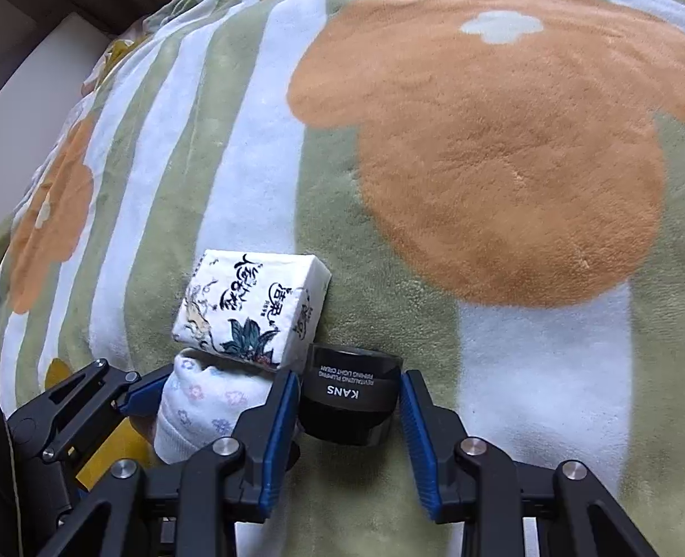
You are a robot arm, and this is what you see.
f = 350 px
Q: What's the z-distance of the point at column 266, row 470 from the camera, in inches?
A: Roughly 2.8 inches from the viewpoint.
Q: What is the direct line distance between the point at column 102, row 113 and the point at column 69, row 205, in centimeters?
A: Close to 13.3 centimeters.
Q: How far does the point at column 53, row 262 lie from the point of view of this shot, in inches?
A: The depth is 12.5 inches.
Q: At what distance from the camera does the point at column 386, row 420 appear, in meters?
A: It's roughly 0.114 meters from the lens.
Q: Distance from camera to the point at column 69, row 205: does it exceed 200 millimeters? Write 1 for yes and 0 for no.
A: 1
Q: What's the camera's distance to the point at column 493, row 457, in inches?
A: About 2.7 inches from the camera.
